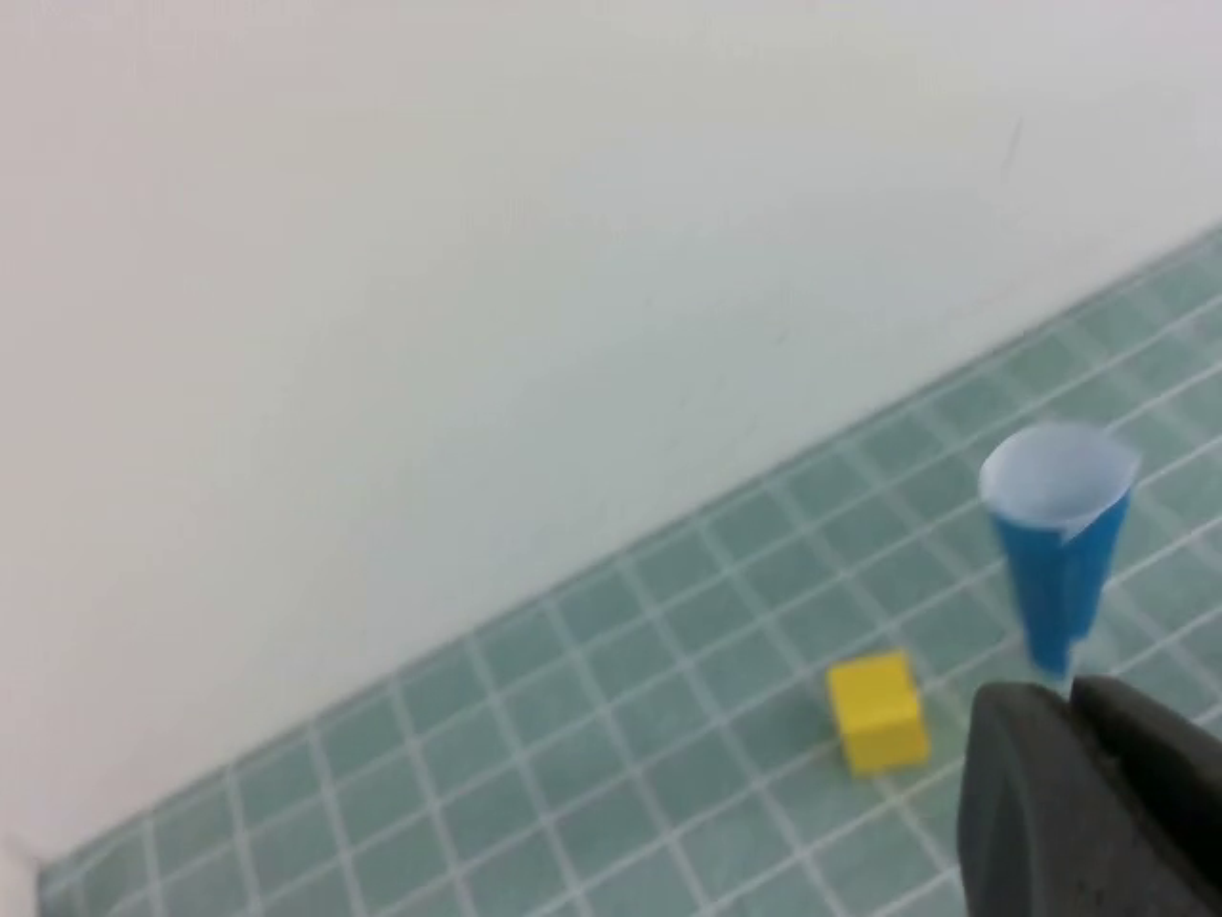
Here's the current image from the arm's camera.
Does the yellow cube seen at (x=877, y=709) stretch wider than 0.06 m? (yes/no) no
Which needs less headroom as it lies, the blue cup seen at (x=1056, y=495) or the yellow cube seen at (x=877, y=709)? the yellow cube
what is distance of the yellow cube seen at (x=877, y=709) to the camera 0.523 m
